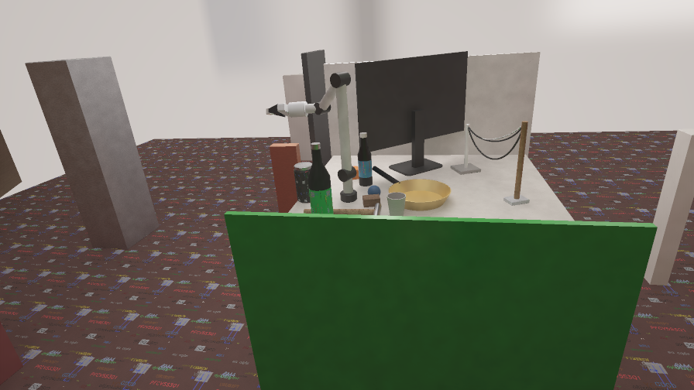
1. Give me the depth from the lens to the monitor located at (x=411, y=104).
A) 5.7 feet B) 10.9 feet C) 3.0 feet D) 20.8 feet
A)
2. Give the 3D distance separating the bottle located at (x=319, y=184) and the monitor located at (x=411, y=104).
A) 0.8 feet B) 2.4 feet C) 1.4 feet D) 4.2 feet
B)
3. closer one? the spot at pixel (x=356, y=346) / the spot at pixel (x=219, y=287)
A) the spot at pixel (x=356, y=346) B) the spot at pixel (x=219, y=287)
A)
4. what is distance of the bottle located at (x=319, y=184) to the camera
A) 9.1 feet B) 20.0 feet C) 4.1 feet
C)
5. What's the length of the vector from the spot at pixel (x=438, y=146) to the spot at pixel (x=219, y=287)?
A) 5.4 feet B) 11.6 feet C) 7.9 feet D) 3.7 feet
A)
